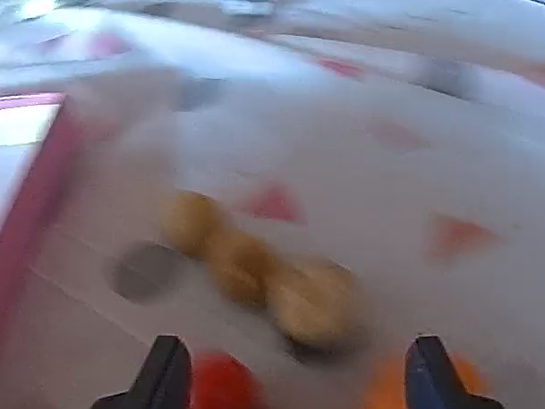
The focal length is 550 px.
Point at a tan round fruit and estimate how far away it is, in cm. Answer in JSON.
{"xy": [191, 217], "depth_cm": 22.1}
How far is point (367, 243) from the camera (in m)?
0.231
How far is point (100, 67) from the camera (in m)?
0.321
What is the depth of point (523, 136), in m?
0.257
